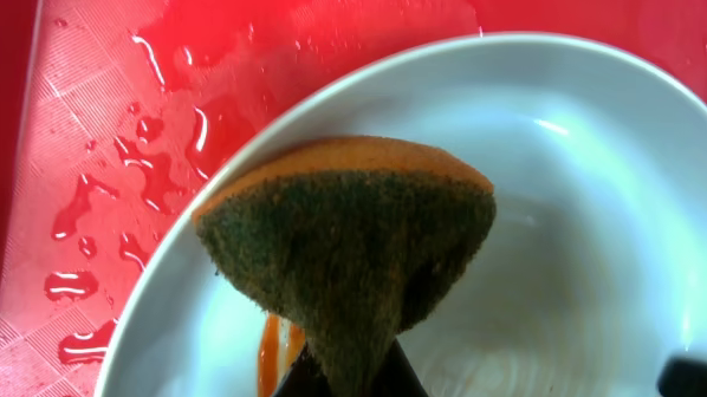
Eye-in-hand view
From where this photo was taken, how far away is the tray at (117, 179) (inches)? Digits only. 3
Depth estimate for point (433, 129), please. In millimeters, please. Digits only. 95
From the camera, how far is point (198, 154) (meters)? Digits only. 0.08
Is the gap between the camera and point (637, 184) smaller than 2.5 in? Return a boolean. False
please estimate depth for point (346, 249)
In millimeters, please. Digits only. 68
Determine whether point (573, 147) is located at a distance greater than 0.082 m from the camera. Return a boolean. True
